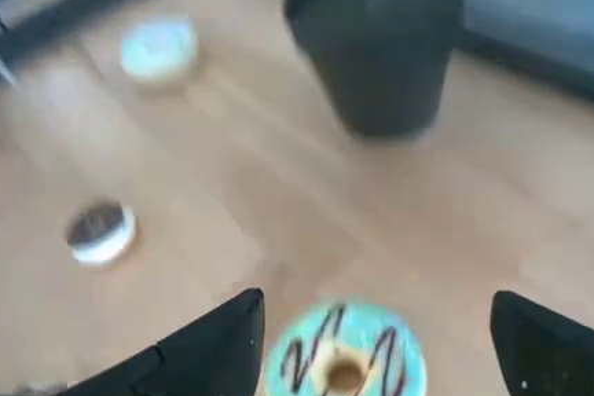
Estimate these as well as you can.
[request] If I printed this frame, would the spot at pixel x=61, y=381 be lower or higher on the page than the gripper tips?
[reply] lower
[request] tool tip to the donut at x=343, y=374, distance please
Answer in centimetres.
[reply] 11.9
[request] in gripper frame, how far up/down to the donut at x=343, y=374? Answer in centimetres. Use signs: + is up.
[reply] -8.1
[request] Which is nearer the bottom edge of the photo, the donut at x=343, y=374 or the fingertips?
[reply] the donut at x=343, y=374
